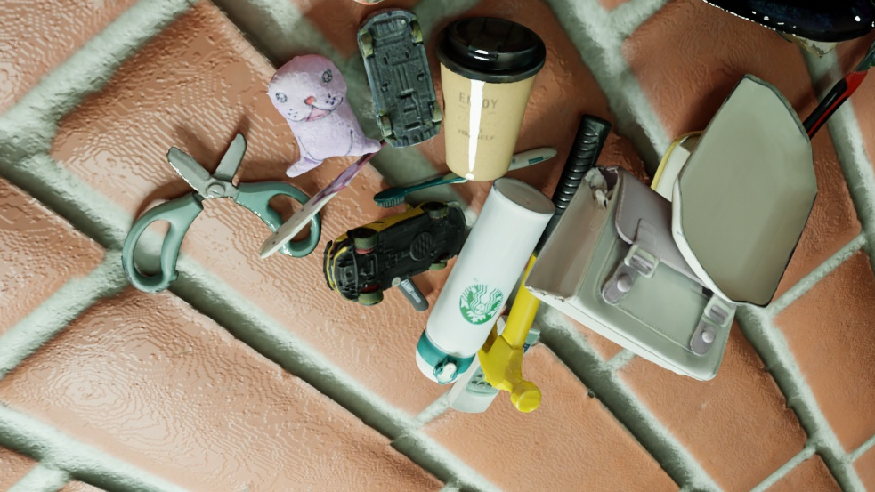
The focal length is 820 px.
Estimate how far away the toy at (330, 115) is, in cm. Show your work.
Opposite edges: (303, 54), (334, 157)
Real size parallel to the image plane ≈ 8.9 cm
Size in the image = √((334 - 303)² + (157 - 54)²) = 108 px
Distance from the camera = focal length × real size / size in the image = 820 × 8.9 / 108 = 67.6 cm
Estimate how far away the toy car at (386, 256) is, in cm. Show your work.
Opposite edges: (323, 252), (459, 252)
Real size parallel to the image plane ≈ 12.8 cm
Size in the image = 459 - 323 = 136 px
Distance from the camera = focal length × real size / size in the image = 820 × 12.8 / 136 = 77.2 cm
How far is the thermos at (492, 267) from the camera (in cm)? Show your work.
Opposite edges: (529, 185), (432, 381)
Real size parallel to the image plane ≈ 22.3 cm
Size in the image = √((529 - 432)² + (381 - 185)²) = 219 px
Distance from the camera = focal length × real size / size in the image = 820 × 22.3 / 219 = 83.5 cm
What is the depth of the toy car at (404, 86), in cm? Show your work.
Opposite edges: (383, 9), (417, 144)
Real size parallel to the image plane ≈ 11.8 cm
Size in the image = √((417 - 383)² + (144 - 9)²) = 139 px
Distance from the camera = focal length × real size / size in the image = 820 × 11.8 / 139 = 69.6 cm
